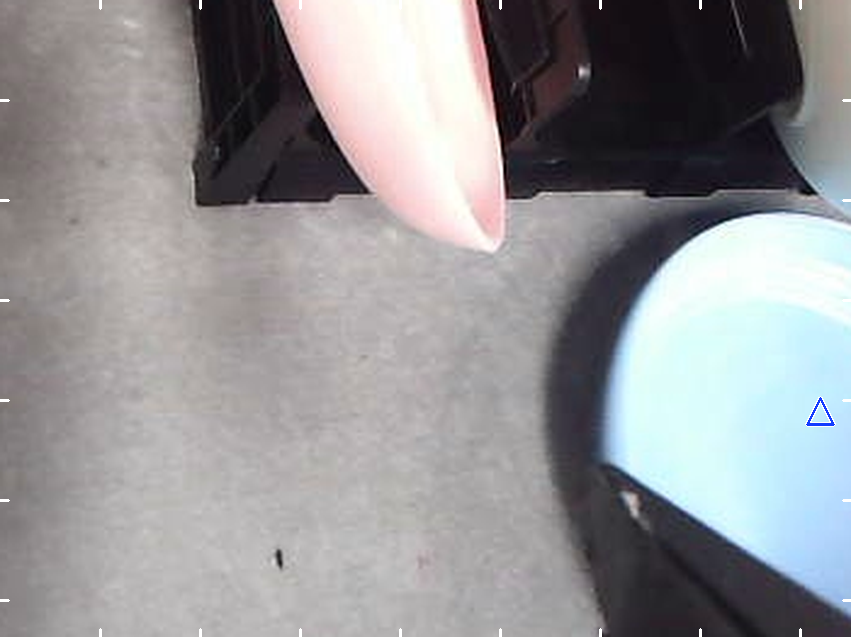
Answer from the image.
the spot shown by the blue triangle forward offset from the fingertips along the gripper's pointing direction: 23 centimetres.
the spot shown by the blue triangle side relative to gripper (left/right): Right.
